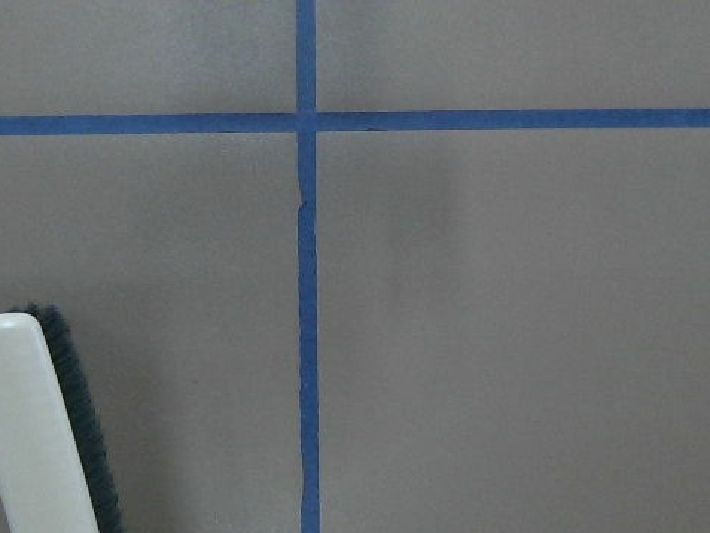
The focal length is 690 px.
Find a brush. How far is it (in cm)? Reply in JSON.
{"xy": [21, 364], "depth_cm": 32.6}
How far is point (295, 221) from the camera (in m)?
0.37
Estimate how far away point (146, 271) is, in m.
0.37
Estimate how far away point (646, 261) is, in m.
0.37
